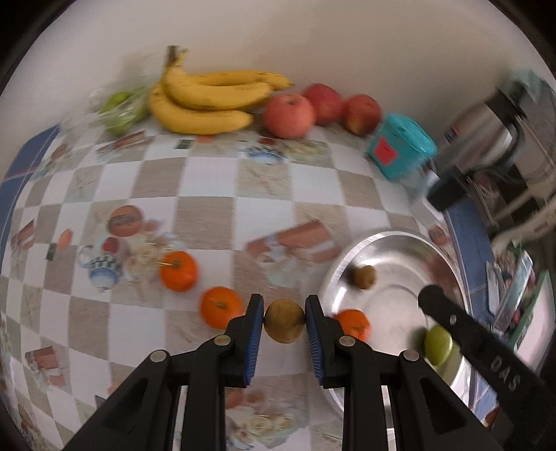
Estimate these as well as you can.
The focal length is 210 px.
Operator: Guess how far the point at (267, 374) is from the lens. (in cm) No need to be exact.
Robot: 17 centimetres
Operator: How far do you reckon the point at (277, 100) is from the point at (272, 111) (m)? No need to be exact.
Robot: 0.02 metres
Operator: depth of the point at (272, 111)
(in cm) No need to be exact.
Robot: 25 centimetres
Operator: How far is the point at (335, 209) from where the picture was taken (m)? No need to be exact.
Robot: 0.25 metres
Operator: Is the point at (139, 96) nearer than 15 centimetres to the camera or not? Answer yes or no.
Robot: no
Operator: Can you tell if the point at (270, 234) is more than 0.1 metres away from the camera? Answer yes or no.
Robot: yes
